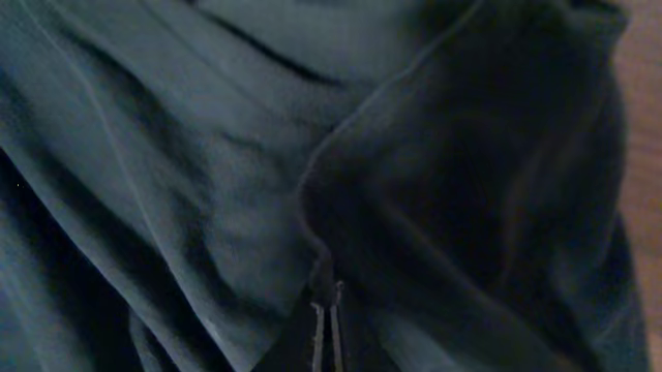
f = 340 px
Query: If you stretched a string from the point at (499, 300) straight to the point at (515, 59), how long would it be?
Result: 87 millimetres.
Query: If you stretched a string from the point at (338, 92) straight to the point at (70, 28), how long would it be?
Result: 98 millimetres.
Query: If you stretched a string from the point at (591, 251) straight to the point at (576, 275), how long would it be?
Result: 10 millimetres.
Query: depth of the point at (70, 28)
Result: 118 millimetres.
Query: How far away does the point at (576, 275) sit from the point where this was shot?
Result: 122 millimetres.
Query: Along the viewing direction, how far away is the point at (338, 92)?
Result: 119 millimetres.
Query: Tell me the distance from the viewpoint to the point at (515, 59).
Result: 119 millimetres.
